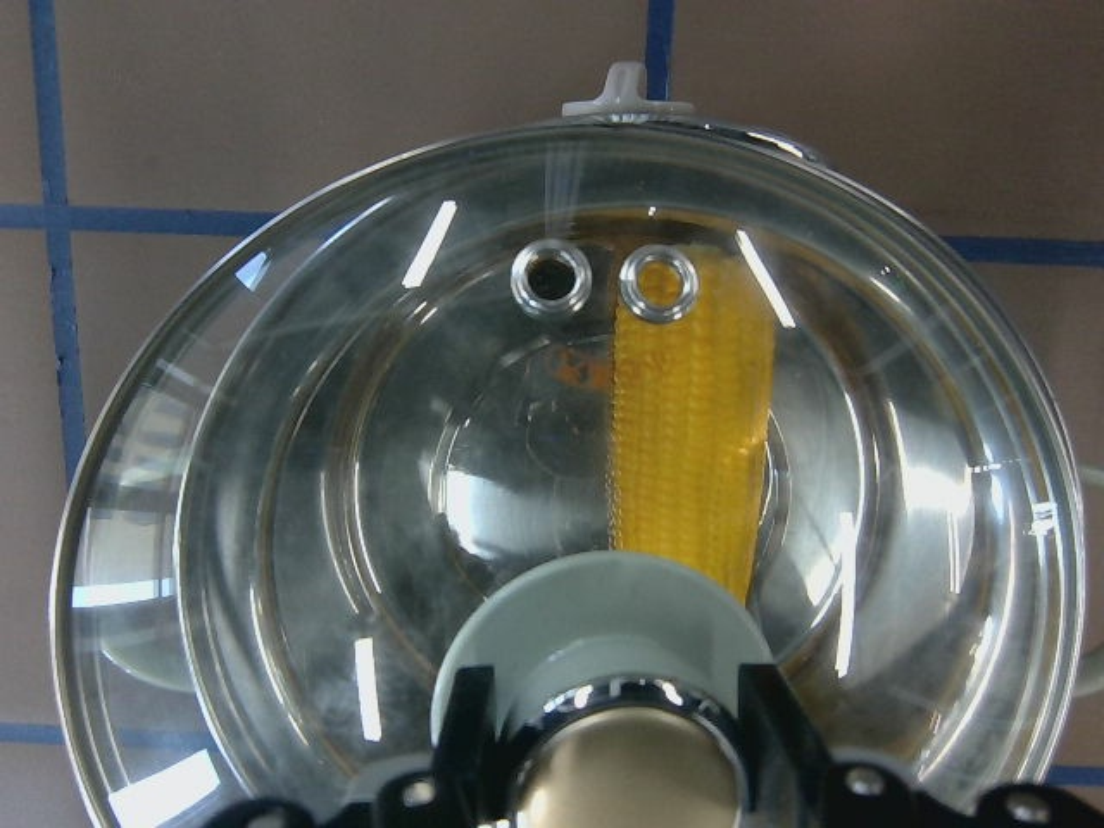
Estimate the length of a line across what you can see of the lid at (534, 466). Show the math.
Physical size ~ 23.7 cm
Edge pixels: (77, 478), (1069, 454)
Apparent size = sqrt((1069 - 77)**2 + (478 - 454)**2) = 992 px
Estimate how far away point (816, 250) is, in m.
0.209
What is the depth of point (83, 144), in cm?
31.6
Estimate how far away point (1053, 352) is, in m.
0.329
